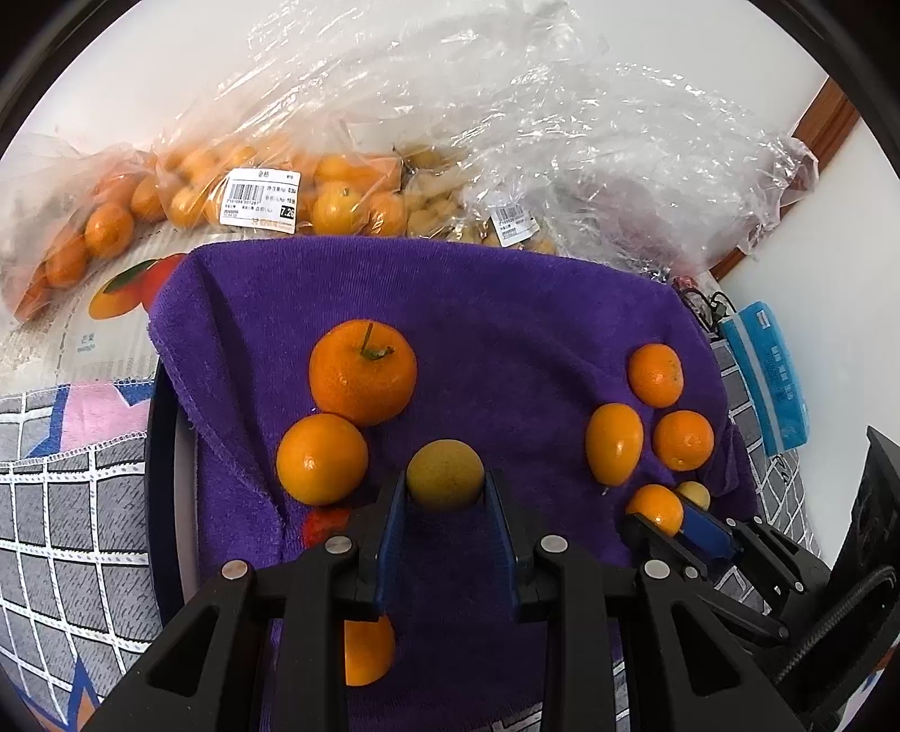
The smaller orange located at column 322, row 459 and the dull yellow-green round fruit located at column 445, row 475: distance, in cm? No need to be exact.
4 cm

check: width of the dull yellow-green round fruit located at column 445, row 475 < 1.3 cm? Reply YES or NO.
NO

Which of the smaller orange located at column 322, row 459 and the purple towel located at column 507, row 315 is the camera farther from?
The purple towel

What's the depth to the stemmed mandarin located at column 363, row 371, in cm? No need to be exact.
12 cm

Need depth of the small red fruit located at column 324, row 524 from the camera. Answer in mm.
108 mm

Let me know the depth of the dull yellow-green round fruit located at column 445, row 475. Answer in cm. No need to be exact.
11 cm

